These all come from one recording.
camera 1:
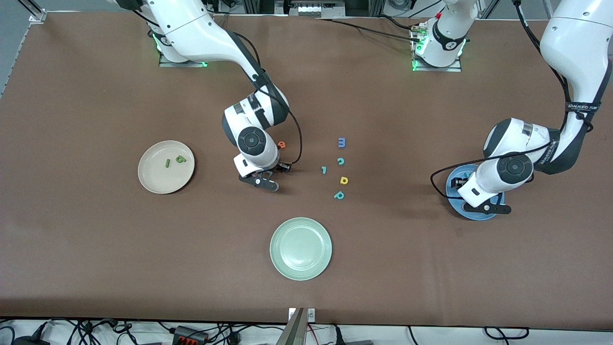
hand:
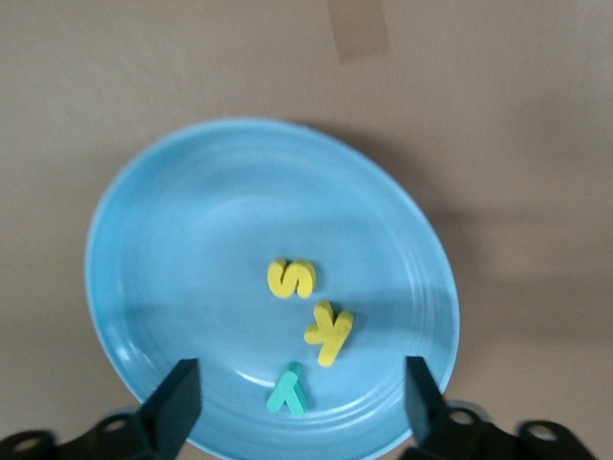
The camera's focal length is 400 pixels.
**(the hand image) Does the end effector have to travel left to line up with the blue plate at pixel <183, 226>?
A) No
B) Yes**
B) Yes

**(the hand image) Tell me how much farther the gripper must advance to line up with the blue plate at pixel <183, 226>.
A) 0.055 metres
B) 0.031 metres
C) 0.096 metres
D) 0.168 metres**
A) 0.055 metres

